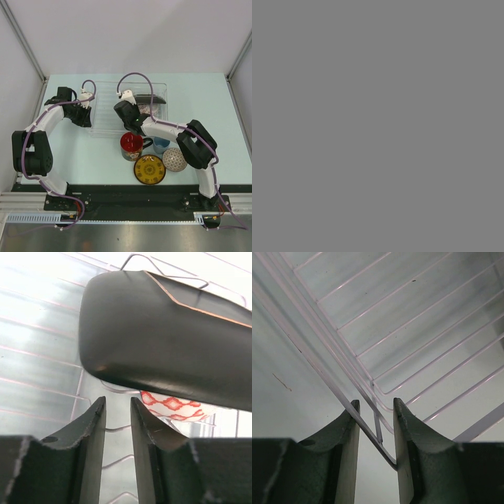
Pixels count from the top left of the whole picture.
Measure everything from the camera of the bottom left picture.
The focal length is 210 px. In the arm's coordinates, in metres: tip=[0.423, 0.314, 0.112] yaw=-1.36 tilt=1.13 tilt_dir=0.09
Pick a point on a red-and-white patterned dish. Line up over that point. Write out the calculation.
Red-and-white patterned dish: at (175, 405)
Spot straight below the gripper: (119, 404)
Gap right in the image ≈ 0.039 m
Gap up in the image ≈ -0.001 m
Image right, in the arm's axes = (cos(yaw), sin(yaw)) = (cos(-1.36), sin(-1.36)) = (0.209, -0.978)
Image up, in the arm's axes = (-sin(yaw), cos(yaw)) = (0.978, 0.209)
Move = gap right · image right + gap up · image up = 0.039 · (0.209, -0.978) + (-0.001) · (0.978, 0.209) = (0.007, -0.038) m
Target = tip + move = (0.423, 0.314) + (0.007, -0.038) = (0.430, 0.276) m
Distance to move = √(0.007² + (-0.038)²) = 0.039 m
Lined up before moving (within 0.02 m)? 0.039 ≥ 0.02, so no
